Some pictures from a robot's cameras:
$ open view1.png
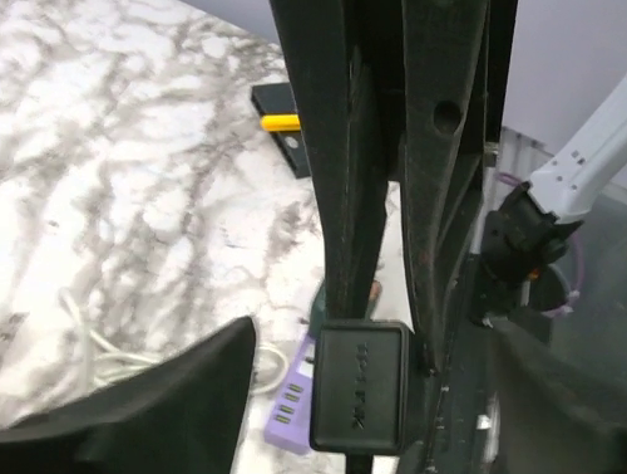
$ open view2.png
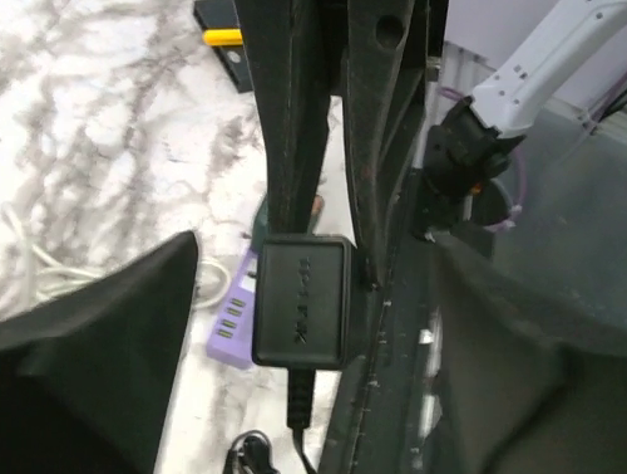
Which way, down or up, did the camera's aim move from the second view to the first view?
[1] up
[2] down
1
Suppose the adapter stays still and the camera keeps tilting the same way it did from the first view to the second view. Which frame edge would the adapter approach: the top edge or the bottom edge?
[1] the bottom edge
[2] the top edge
2
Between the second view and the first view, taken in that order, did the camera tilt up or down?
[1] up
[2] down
1
